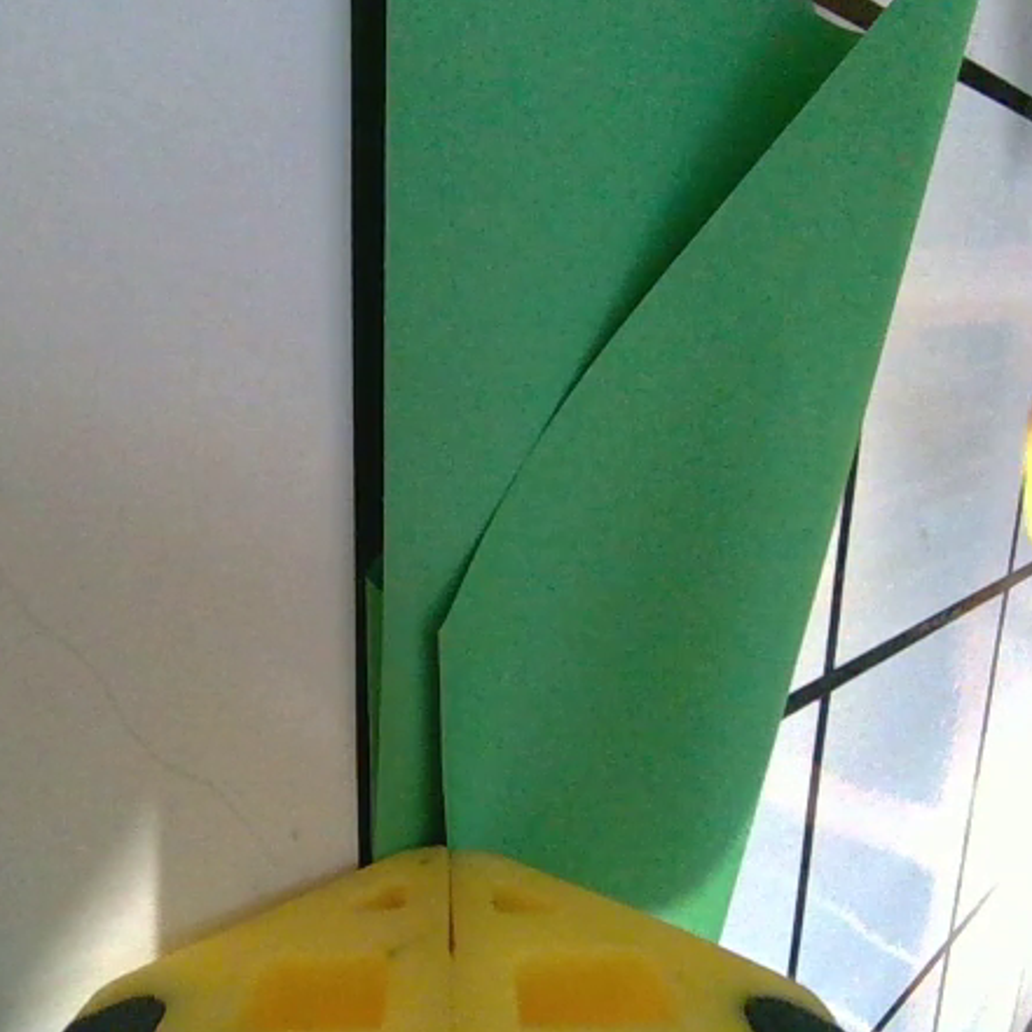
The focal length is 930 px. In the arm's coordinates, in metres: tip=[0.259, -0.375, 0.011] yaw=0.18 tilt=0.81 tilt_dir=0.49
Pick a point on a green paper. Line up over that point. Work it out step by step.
Green paper: at (623, 630)
Going straight down, the gripper lands at: (425, 889)
Gap right in the picture ≈ 0.022 m
Gap up in the picture ≈ 0.025 m
Picture right, in the arm's axes = (cos(yaw), sin(yaw)) = (cos(0.18), sin(0.18)) = (0.984, 0.179)
Picture up, in the arm's axes = (-sin(yaw), cos(yaw)) = (-0.179, 0.984)
Move = gap right * picture right + gap up * picture up = 0.022 * (0.984, 0.179) + 0.025 * (-0.179, 0.984) = (0.017, 0.029) m
New position = tip + move = (0.259, -0.375) + (0.017, 0.029) = (0.276, -0.346) m
Distance to move = sqrt(0.017^2 + 0.029^2) = 0.034 m
Lined up to begin with (within 0.02 m)? 0.034 >= 0.02, so no
